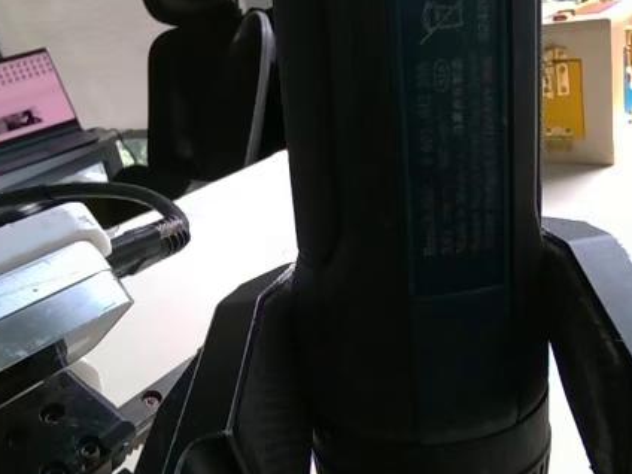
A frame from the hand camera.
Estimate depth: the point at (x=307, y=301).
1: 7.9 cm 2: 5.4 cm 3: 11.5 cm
1
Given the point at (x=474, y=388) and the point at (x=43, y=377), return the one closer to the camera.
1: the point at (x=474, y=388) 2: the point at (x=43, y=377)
1
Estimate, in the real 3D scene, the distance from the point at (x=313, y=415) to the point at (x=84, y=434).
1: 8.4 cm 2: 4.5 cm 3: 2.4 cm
1
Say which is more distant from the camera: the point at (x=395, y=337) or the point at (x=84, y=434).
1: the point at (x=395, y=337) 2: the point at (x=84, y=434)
2
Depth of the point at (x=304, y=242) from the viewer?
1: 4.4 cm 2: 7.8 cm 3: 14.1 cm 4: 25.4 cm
2
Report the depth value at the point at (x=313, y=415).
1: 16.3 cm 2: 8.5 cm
2
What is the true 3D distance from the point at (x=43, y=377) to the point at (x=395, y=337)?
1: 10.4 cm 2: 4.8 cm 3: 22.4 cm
1
